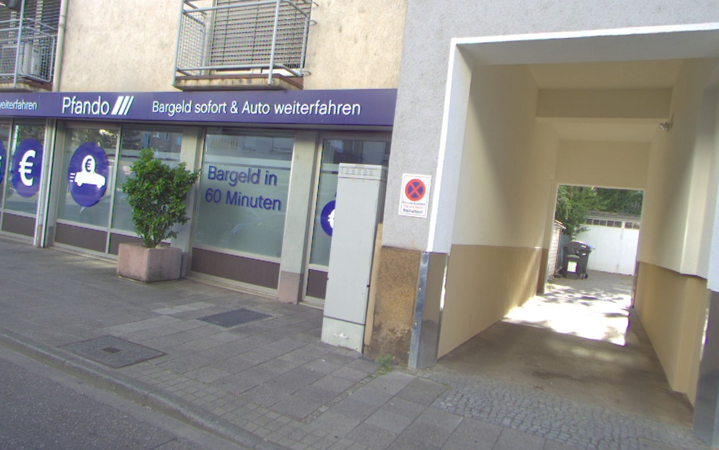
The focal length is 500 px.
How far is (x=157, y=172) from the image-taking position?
7411 millimetres

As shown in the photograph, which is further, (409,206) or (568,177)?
(568,177)

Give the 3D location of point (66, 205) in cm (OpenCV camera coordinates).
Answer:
(-584, -37, 986)

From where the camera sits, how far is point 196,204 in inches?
323

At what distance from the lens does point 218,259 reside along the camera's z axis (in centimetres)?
794

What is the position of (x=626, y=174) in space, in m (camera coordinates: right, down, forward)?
(6.99, -1.28, 13.33)

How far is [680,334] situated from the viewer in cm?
556

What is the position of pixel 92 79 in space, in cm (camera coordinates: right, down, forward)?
(-501, -263, 934)

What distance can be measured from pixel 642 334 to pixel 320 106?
270 inches

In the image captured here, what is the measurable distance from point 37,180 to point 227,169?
14.7 ft

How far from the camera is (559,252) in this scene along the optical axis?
20077mm

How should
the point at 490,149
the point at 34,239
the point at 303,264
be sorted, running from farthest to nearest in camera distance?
1. the point at 34,239
2. the point at 303,264
3. the point at 490,149

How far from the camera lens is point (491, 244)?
726cm

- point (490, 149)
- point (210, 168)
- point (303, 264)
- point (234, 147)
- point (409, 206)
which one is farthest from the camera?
point (234, 147)

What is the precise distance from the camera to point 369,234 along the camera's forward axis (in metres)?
5.20

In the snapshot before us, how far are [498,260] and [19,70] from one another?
31.2ft

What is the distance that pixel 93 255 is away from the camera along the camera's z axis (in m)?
9.19

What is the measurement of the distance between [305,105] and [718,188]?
466cm

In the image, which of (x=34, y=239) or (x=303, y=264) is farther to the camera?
(x=34, y=239)

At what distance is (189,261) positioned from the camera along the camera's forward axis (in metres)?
8.22

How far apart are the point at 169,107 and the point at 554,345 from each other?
6638 mm

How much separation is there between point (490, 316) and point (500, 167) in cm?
219
